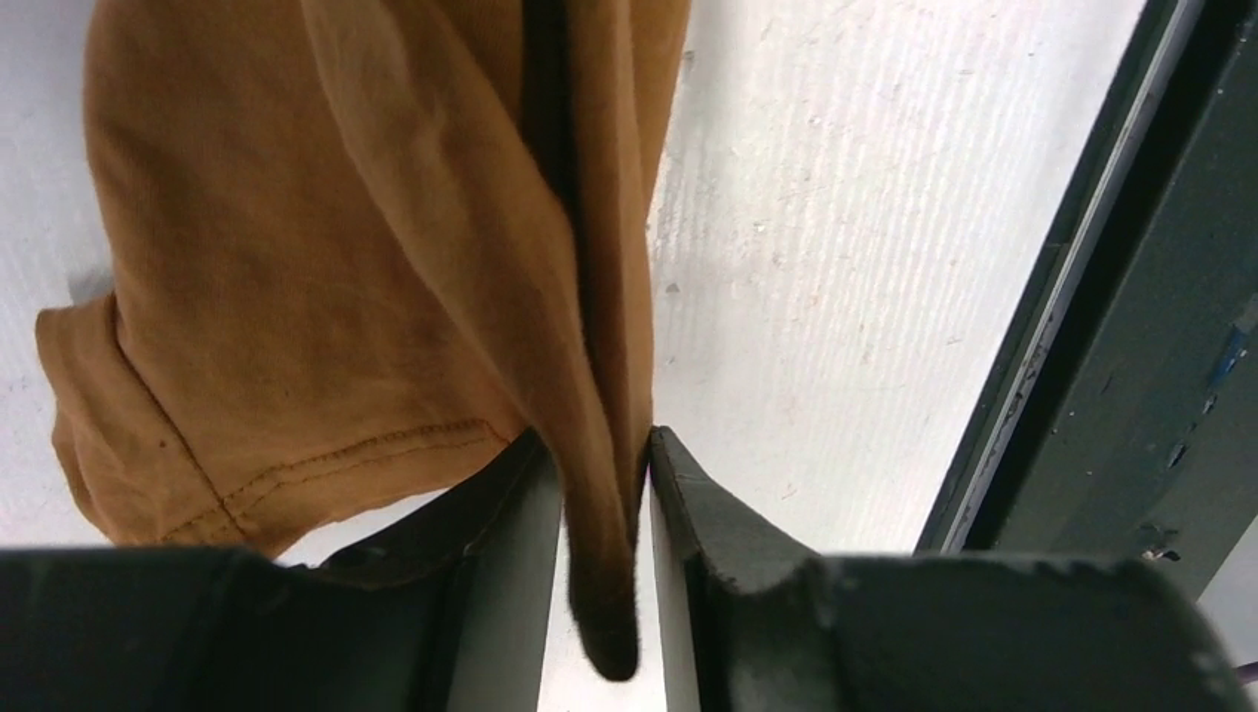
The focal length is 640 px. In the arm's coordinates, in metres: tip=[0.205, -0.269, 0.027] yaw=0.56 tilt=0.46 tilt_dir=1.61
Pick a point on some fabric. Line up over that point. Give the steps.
Fabric: pixel (373, 162)
Where the gripper would land: (603, 437)
Gap right in the picture ≈ -0.041 m
Gap up in the picture ≈ 0.062 m
Picture right, in the arm's axes = (cos(yaw), sin(yaw)) = (cos(0.56), sin(0.56)) = (0.847, 0.531)
Picture up, in the arm's axes = (-sin(yaw), cos(yaw)) = (-0.531, 0.847)
Move = gap right × picture right + gap up × picture up = -0.041 × (0.847, 0.531) + 0.062 × (-0.531, 0.847) = (-0.068, 0.031) m
New position = tip + move = (0.205, -0.269) + (-0.068, 0.031) = (0.137, -0.238) m
Distance to move = √((-0.068)² + 0.031²) = 0.075 m
Lined up before the move (within 0.02 m)? 0.075 ≥ 0.02, so no
